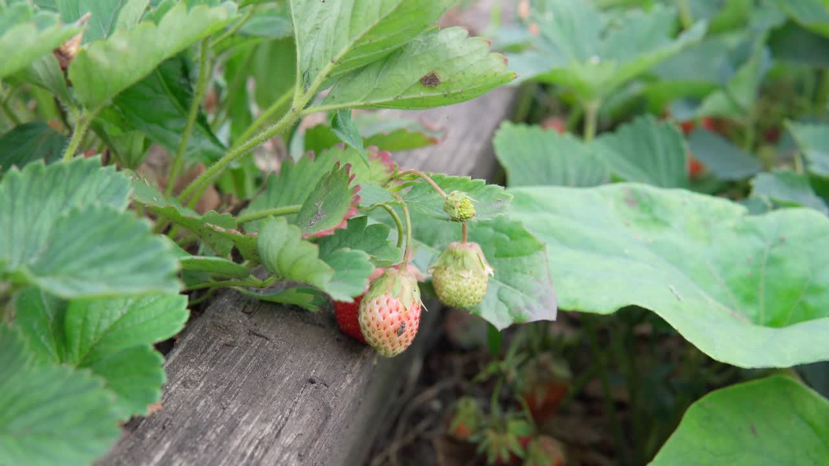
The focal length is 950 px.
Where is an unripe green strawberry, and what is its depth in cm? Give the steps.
Pixel: (390, 312)
Endpoints: (383, 355), (399, 270)
Apparent span = sqrt((399 - 383)**2 + (355 - 270)**2) = 86 px
True span ~ 2.6 cm
Distance from the camera = focal length * true span / apparent span = 950 * 2.6 / 86 = 28.7 cm
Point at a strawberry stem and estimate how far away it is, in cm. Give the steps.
Pixel: (408, 232)
Endpoints: (398, 194), (405, 268)
Apparent span = sqrt((405 - 398)**2 + (268 - 194)**2) = 74 px
True span ~ 2.3 cm
Distance from the camera = focal length * true span / apparent span = 950 * 2.3 / 74 = 29.5 cm
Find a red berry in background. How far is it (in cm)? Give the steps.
Pixel: (352, 312)
Endpoints: (344, 332), (375, 268)
Apparent span = sqrt((375 - 344)**2 + (332 - 268)**2) = 71 px
True span ~ 2.2 cm
Distance from the camera = focal length * true span / apparent span = 950 * 2.2 / 71 = 29.4 cm
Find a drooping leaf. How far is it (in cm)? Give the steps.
Pixel: (423, 74)
Endpoints: (320, 103), (502, 57)
Apparent span = sqrt((502 - 320)**2 + (103 - 57)**2) = 188 px
True span ~ 5.5 cm
Distance from the camera = focal length * true span / apparent span = 950 * 5.5 / 188 = 27.8 cm
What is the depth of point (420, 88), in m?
0.280
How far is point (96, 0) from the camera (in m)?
0.274
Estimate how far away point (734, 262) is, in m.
0.356
